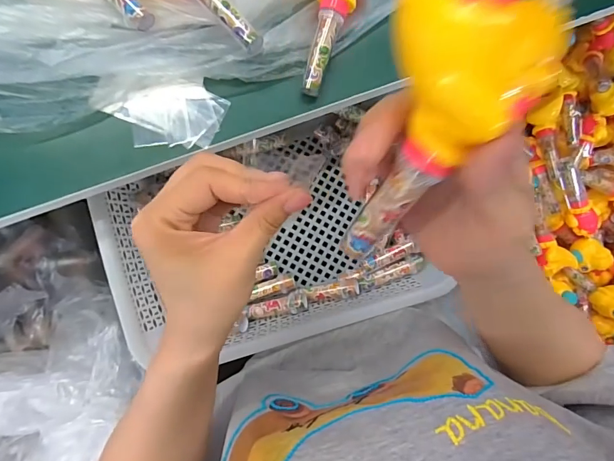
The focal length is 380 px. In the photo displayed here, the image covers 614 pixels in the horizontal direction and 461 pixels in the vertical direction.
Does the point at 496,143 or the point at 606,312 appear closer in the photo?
the point at 496,143

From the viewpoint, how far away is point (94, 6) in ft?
1.095

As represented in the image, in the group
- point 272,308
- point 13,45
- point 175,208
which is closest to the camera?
point 175,208

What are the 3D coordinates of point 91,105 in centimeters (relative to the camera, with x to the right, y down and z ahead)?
(-18.1, -10.5, 34.3)

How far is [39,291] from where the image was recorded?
22.44 inches

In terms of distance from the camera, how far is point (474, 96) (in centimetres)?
12.7

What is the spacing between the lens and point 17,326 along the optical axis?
0.579 meters

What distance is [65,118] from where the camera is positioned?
0.336m

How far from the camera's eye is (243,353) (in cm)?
38.9

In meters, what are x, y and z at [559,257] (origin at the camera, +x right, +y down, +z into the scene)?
(0.406, 0.043, 0.585)

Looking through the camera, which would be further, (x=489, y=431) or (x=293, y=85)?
(x=293, y=85)

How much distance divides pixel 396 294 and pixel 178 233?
282mm

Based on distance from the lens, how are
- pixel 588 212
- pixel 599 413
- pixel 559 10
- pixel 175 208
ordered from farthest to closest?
pixel 588 212 > pixel 599 413 > pixel 175 208 > pixel 559 10

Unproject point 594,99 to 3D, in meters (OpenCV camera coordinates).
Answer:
(0.484, -0.219, 0.606)

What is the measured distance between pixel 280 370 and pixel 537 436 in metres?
0.254

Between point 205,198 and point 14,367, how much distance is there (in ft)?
1.759

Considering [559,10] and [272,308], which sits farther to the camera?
[272,308]

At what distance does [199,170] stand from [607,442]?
0.930 ft

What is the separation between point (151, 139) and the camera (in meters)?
0.350

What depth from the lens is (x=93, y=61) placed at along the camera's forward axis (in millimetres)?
320

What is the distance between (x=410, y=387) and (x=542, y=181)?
50.6 centimetres

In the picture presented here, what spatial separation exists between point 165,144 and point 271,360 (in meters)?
0.237

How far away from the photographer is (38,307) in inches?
22.92
